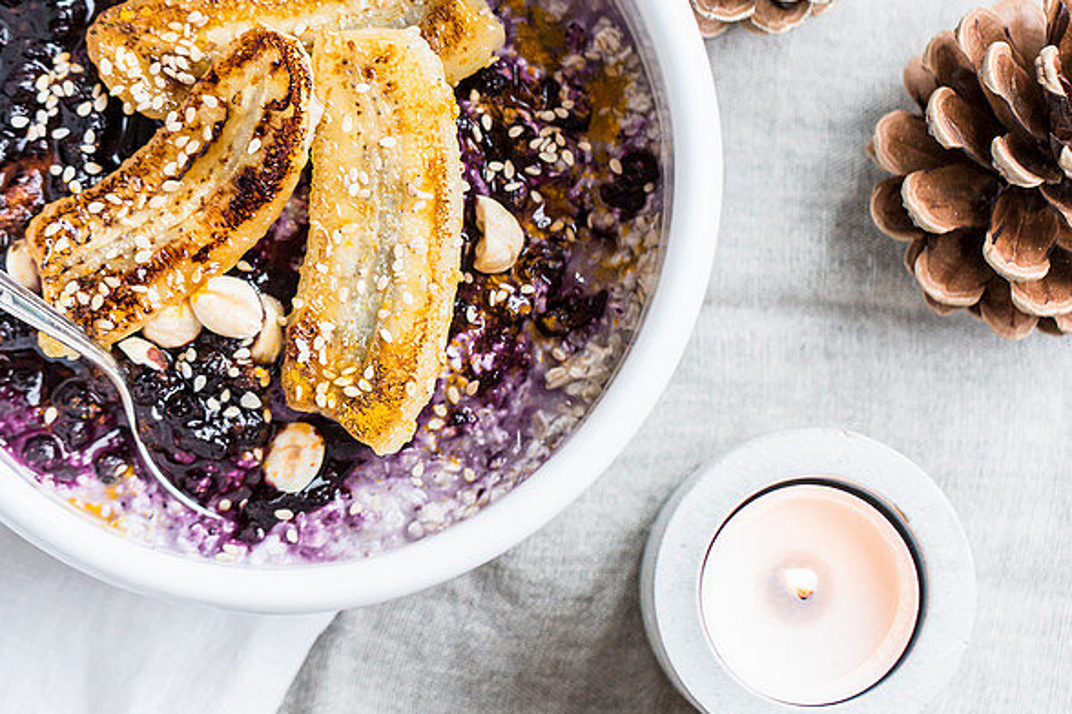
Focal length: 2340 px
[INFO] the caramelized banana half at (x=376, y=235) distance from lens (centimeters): 40.6
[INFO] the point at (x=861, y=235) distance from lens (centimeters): 46.1
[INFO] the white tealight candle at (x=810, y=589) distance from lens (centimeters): 43.9
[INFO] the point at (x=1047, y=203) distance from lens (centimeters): 42.9
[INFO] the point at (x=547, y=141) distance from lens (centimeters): 41.6
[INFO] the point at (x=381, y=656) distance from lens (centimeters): 46.2
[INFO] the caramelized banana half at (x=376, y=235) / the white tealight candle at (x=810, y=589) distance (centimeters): 11.0
